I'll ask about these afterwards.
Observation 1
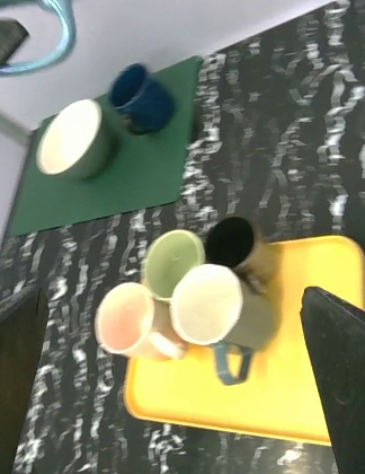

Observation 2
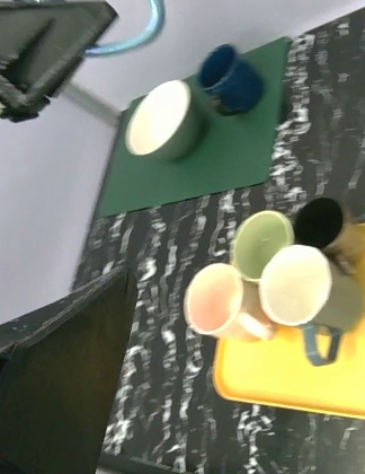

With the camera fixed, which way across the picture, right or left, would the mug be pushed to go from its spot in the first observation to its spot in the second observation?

right

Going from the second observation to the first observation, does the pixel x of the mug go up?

no

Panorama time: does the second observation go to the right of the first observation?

no

